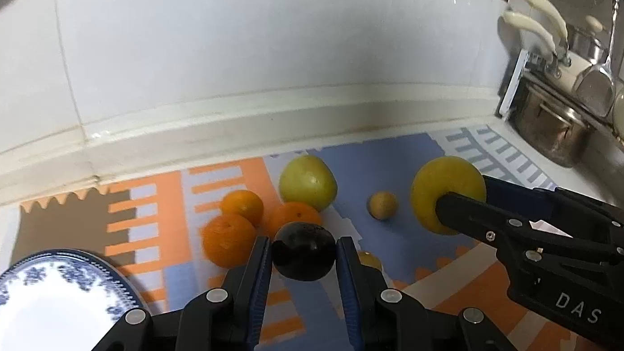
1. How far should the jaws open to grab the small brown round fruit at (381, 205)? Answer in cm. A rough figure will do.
Roughly 3 centimeters.
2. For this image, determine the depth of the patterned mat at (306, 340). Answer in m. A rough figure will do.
Roughly 0.15 meters.
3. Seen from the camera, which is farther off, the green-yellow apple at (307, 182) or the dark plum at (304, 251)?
The green-yellow apple.
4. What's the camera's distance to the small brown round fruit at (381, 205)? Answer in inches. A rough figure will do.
Roughly 9 inches.
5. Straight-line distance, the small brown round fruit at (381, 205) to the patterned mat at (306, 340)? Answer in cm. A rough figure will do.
Roughly 13 centimeters.
